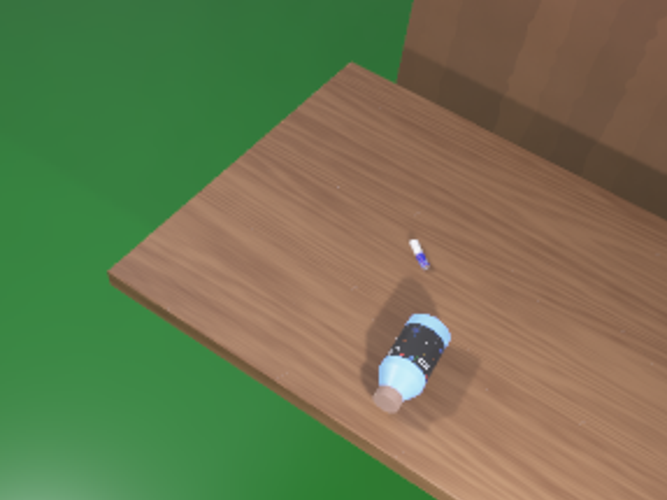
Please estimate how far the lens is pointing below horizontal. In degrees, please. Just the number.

51

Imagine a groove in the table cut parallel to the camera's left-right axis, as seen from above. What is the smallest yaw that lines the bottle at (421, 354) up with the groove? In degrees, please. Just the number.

60

